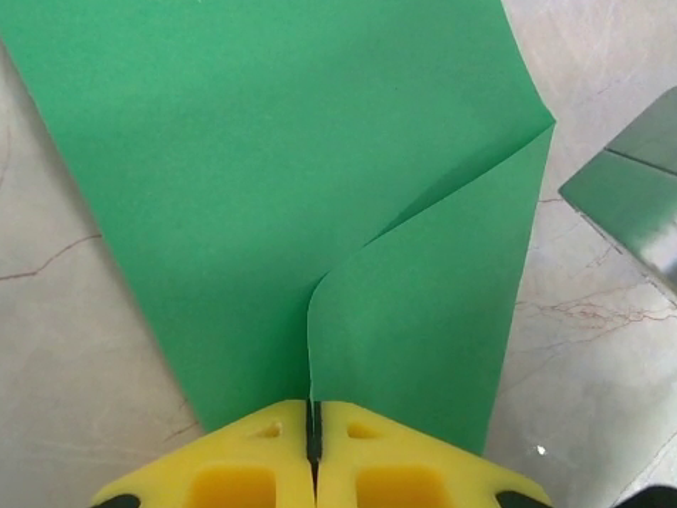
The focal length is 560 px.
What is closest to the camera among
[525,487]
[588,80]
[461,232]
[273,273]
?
[525,487]

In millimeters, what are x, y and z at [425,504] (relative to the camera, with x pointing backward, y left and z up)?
(-74, -11, -32)

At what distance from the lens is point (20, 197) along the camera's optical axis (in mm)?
72

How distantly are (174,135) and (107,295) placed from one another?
2.5 centimetres

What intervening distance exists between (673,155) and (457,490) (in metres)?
0.048

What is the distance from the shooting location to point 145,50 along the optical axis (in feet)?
0.260

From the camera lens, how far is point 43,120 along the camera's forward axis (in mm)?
72

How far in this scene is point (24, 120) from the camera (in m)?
0.071

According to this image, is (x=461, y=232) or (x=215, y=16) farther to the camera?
(x=461, y=232)

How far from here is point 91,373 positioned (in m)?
0.078

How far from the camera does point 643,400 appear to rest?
16.0cm

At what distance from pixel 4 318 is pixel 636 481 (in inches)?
6.38

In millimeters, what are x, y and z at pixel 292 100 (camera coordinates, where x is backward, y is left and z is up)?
(-94, 8, 26)

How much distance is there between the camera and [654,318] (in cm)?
16.3

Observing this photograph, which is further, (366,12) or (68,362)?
(366,12)

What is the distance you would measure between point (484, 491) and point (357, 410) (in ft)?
0.084

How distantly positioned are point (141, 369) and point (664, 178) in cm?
7.4

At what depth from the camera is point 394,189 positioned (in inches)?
4.20

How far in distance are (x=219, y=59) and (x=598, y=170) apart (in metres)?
0.059

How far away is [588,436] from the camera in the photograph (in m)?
0.146

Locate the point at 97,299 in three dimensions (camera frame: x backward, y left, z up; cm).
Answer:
(-7.8, 3.4, -0.6)

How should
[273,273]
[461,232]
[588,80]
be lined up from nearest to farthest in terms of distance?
[273,273], [461,232], [588,80]

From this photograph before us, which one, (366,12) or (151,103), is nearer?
(151,103)
